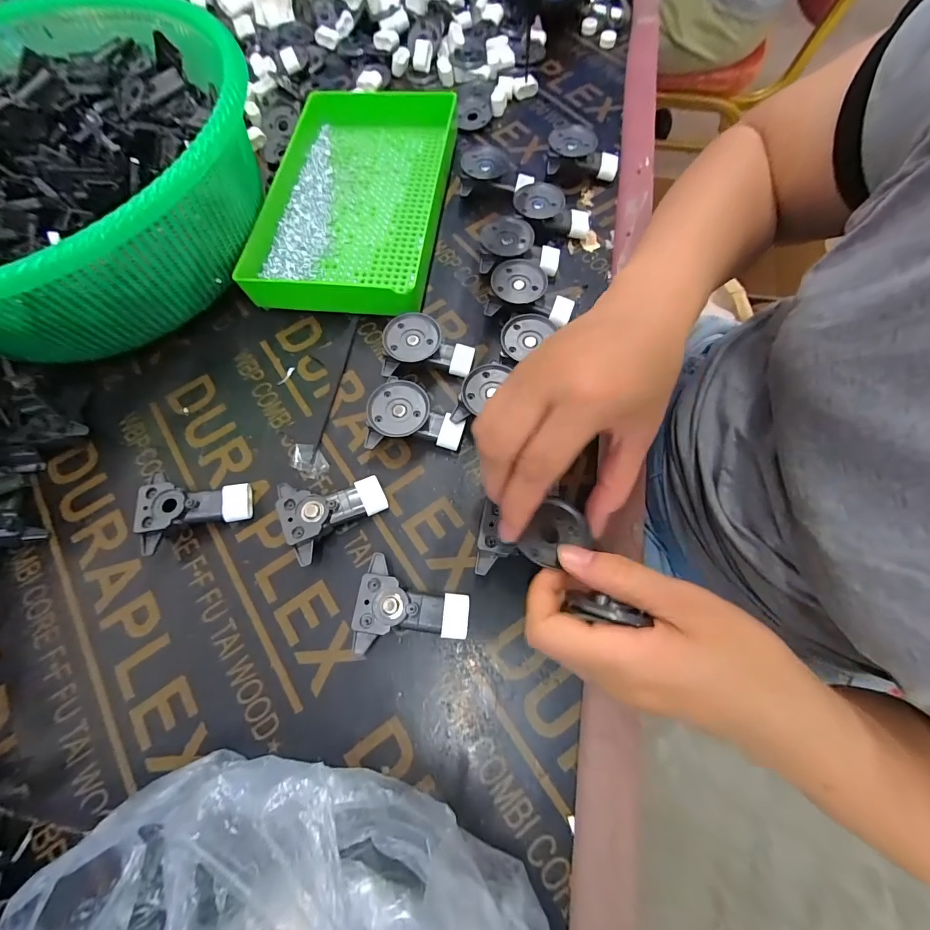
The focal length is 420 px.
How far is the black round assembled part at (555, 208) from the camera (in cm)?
36.1
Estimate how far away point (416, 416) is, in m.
0.287
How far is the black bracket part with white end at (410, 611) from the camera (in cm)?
25.4
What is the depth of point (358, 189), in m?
0.358
